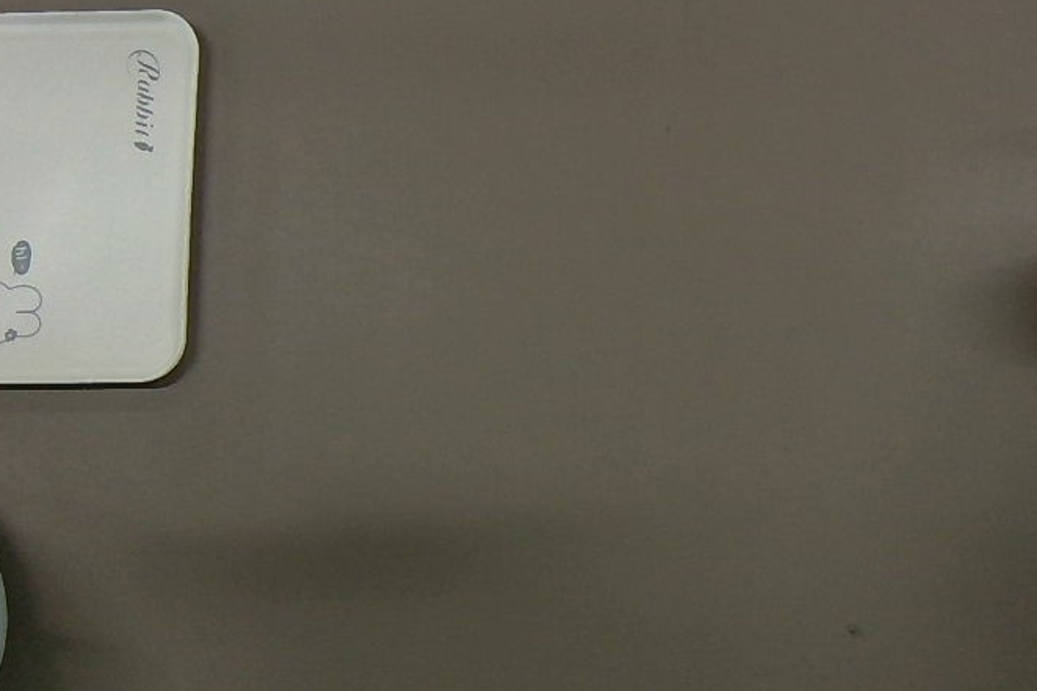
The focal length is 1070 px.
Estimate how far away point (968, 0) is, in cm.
89.2
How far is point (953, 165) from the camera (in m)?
0.880
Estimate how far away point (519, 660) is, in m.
0.837
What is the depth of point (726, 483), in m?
0.846
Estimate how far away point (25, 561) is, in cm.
83.6
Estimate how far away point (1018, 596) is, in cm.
83.9
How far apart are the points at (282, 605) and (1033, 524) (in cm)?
59.2
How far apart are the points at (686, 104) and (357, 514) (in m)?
0.425
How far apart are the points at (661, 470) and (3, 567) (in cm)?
51.0
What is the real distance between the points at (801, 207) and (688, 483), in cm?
24.2
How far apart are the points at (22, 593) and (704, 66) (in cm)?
68.3
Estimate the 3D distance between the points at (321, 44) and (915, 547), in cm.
63.2
